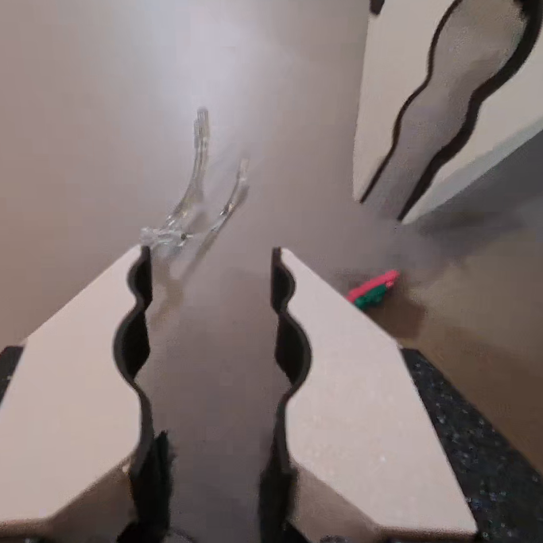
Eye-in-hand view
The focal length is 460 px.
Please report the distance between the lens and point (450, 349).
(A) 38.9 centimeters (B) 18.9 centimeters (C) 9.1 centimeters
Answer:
(B) 18.9 centimeters
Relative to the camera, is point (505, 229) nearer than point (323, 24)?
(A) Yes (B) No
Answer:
(A) Yes
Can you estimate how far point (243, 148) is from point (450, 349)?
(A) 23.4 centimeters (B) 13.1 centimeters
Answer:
(B) 13.1 centimeters
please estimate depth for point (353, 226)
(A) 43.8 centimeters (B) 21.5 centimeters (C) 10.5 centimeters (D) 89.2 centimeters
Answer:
(B) 21.5 centimeters
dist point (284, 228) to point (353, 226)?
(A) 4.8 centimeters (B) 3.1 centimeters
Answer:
(B) 3.1 centimeters
